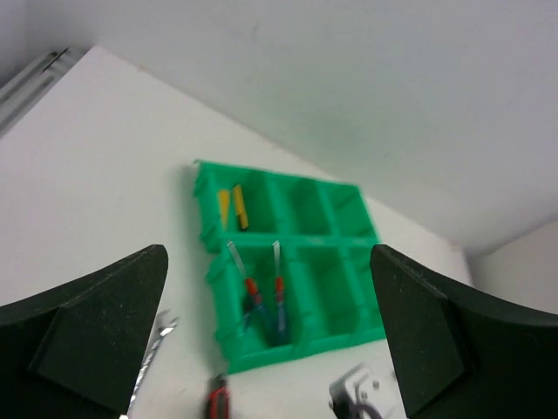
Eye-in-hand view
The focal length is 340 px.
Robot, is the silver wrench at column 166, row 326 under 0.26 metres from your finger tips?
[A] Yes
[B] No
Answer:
[B]
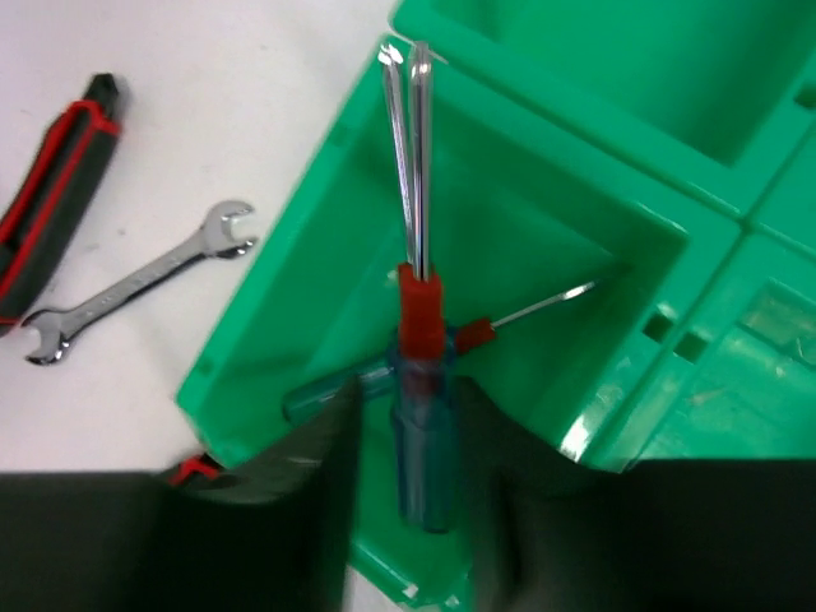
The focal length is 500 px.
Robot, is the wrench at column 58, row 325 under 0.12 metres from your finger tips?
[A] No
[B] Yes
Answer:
[A]
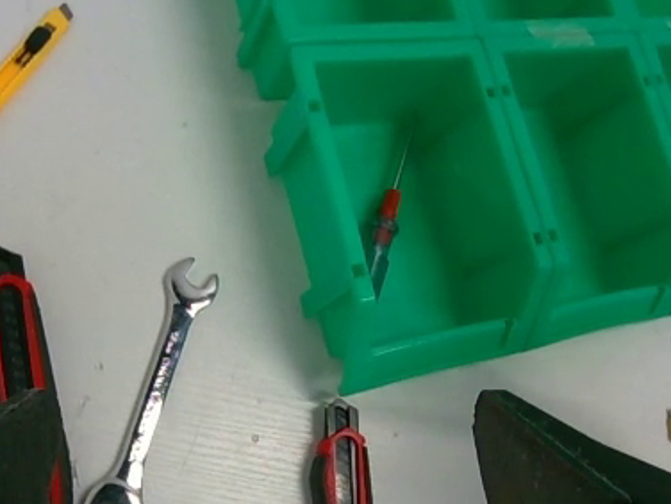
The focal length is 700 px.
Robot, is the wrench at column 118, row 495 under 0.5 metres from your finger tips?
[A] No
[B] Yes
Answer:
[B]
